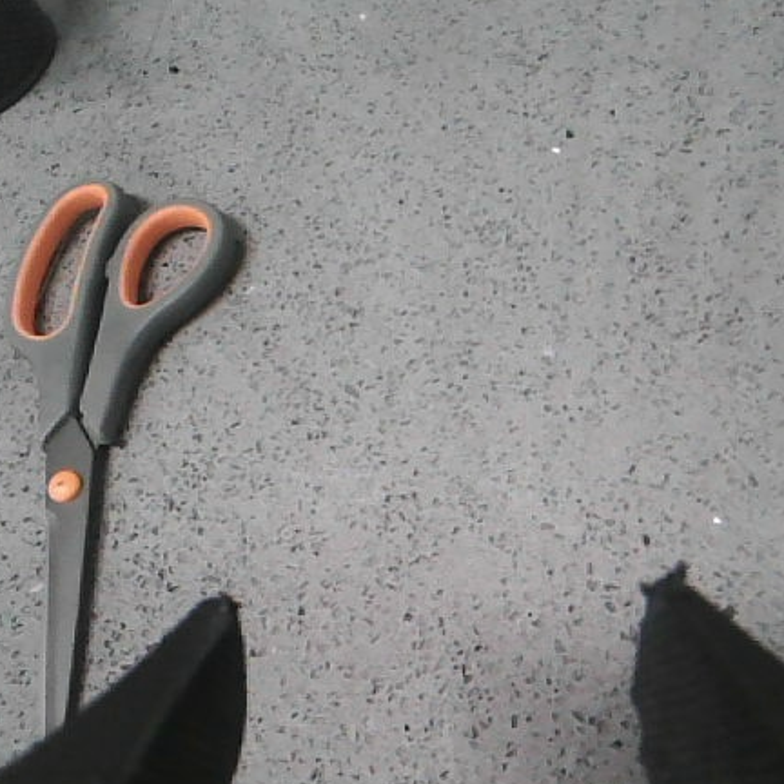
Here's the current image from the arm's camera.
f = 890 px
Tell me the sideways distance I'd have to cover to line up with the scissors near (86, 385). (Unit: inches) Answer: Left by 4.5 inches
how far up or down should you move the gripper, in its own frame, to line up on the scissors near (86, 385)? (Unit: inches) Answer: Down by 0.8 inches
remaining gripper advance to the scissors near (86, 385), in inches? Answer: Roughly 6.9 inches
